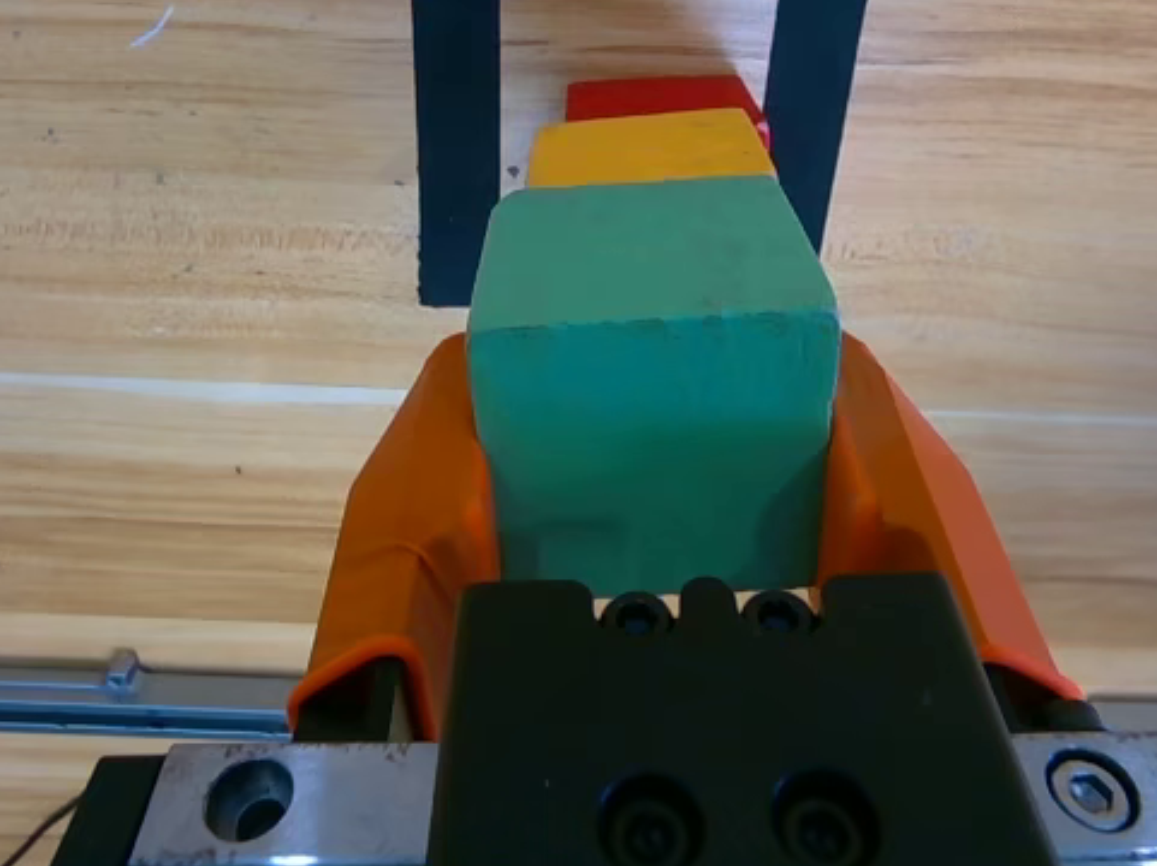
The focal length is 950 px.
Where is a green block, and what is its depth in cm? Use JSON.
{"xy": [653, 323], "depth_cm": 10.6}
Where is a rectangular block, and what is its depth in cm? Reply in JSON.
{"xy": [713, 143], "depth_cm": 15.8}
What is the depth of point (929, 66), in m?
0.219
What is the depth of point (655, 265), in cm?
11.5
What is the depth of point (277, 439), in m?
0.269
